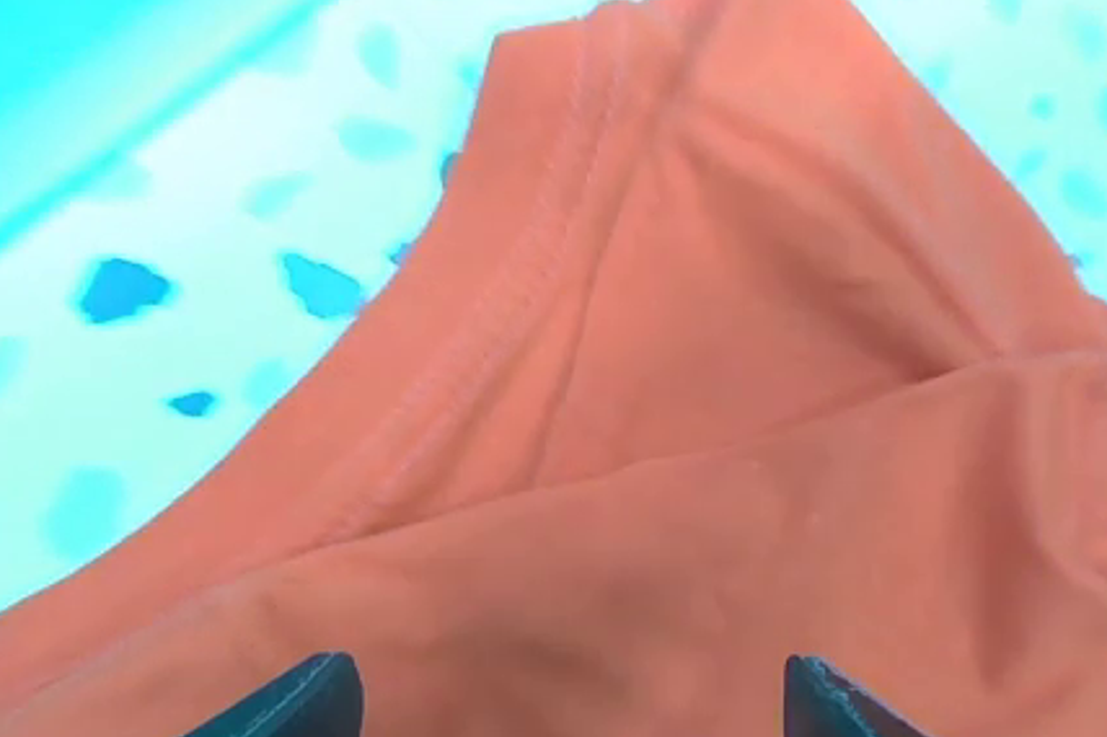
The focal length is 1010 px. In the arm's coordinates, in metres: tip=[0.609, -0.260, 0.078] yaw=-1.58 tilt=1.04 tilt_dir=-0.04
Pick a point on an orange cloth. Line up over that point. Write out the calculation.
Orange cloth: pixel (730, 378)
Where the gripper would land: (564, 684)
Error right in the picture ≈ 0.032 m
Error up in the picture ≈ 0.062 m
Picture right, in the arm's axes = (cos(yaw), sin(yaw)) = (cos(-1.58), sin(-1.58)) = (-0.009, -1.000)
Picture up, in the arm's axes = (-sin(yaw), cos(yaw)) = (1.000, -0.009)
Move = error right × picture right + error up × picture up = 0.032 × (-0.009, -1.000) + 0.062 × (1.000, -0.009) = (0.062, -0.033) m
Target = tip + move = (0.609, -0.260) + (0.062, -0.033) = (0.671, -0.293) m
Length of the move = √(0.062² + (-0.033)²) = 0.070 m
Lined up before moving (within 0.02 m)? 0.070 ≥ 0.02, so no
